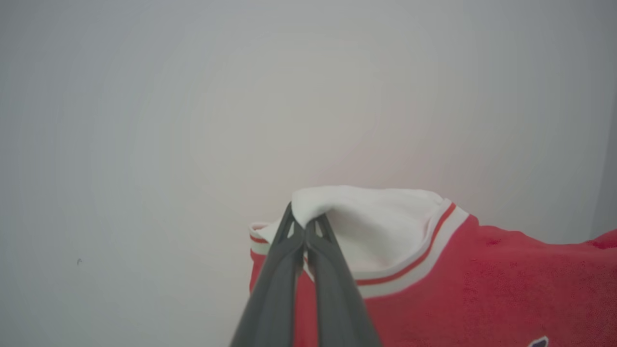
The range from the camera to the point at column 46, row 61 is 0.23 metres.
